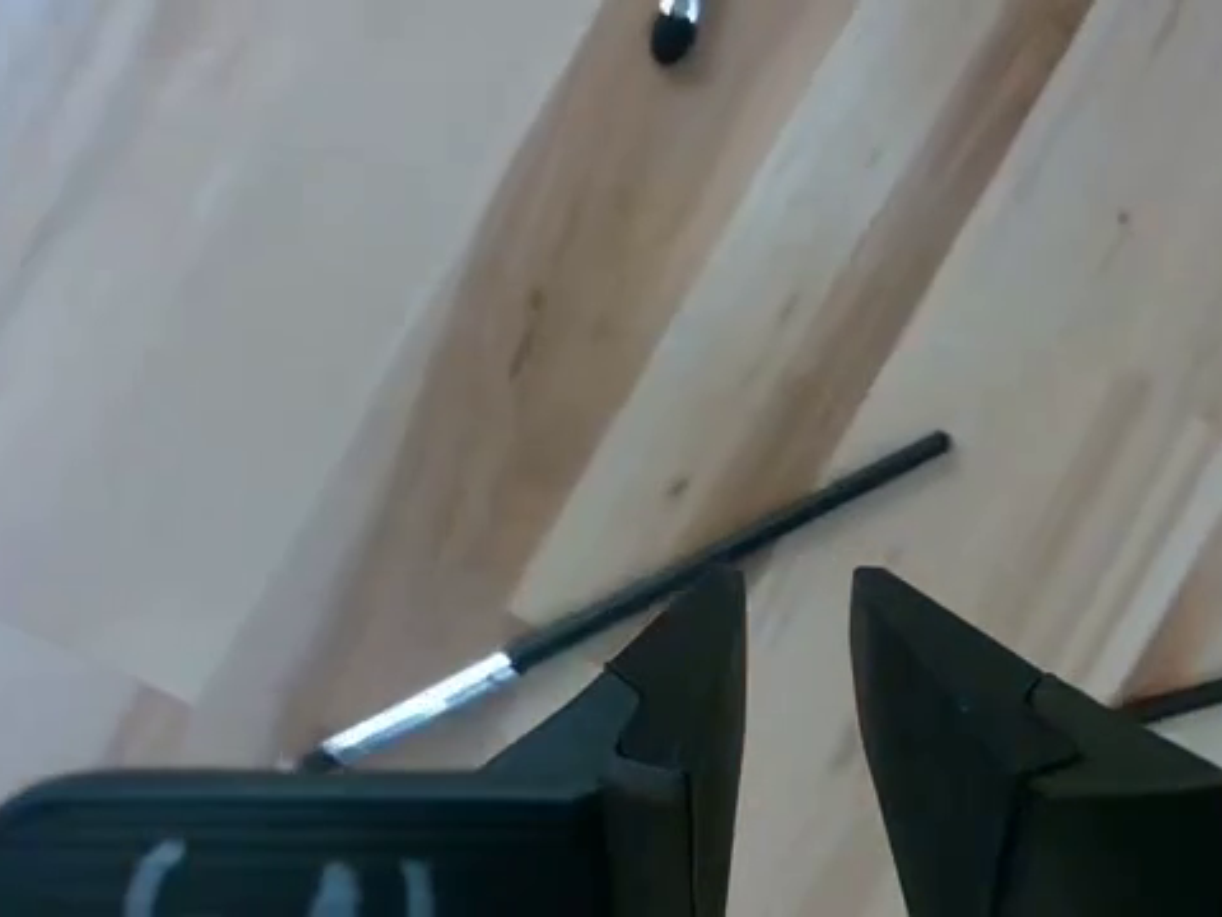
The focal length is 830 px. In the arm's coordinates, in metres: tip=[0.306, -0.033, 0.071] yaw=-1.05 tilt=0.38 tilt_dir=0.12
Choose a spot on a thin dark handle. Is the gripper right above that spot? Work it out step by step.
Thin dark handle: pixel (739, 546)
Where the gripper would land: (735, 554)
Gap right in the image ≈ 0.001 m
Gap up in the image ≈ 0.002 m
Image right, in the arm's axes = (cos(yaw), sin(yaw)) = (cos(-1.05), sin(-1.05)) = (0.498, -0.867)
Image up, in the arm's axes = (-sin(yaw), cos(yaw)) = (0.867, 0.498)
Move = gap right × image right + gap up × image up = 0.001 × (0.498, -0.867) + 0.002 × (0.867, 0.498) = (0.002, 0.000) m
Goal = tip + move = (0.306, -0.033) + (0.002, 0.000) = (0.308, -0.033) m
Distance to move = √(0.002² + 0.000²) = 0.002 m
Lined up (within 0.02 m)? 0.002 < 0.02, so yes
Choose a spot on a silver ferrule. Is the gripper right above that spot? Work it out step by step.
Silver ferrule: pixel (472, 683)
Where the gripper would land: (735, 554)
Gap right in the image ≈ -0.055 m
Gap up in the image ≈ -0.026 m
Image right, in the arm's axes = (cos(yaw), sin(yaw)) = (cos(-1.05), sin(-1.05)) = (0.498, -0.867)
Image up, in the arm's axes = (-sin(yaw), cos(yaw)) = (0.867, 0.498)
Move = gap right × image right + gap up × image up = -0.055 × (0.498, -0.867) + (-0.026) × (0.867, 0.498) = (-0.050, 0.035) m
Goal = tip + move = (0.306, -0.033) + (-0.050, 0.035) = (0.256, 0.002) m
Distance to move = √((-0.050)² + 0.035²) = 0.061 m
Lined up (within 0.02 m)? 0.061 ≥ 0.02, so no
